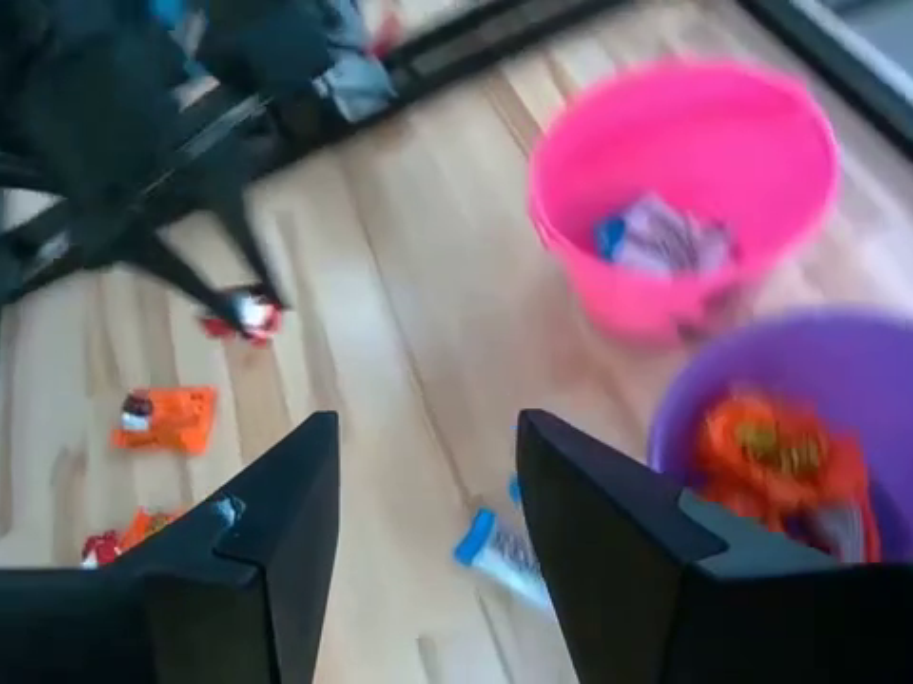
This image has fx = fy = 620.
Question: Please report the left/right offset of the pink bucket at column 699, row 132 from the gripper. Report lengths in inches. Count right as positive.
Answer: 7.1

Question: What advance is still needed to bring the fingertips level with the pink bucket? Report lengths in inches.
Answer: 11.7

Question: up or down in the picture so the gripper points at the pink bucket
Answer: up

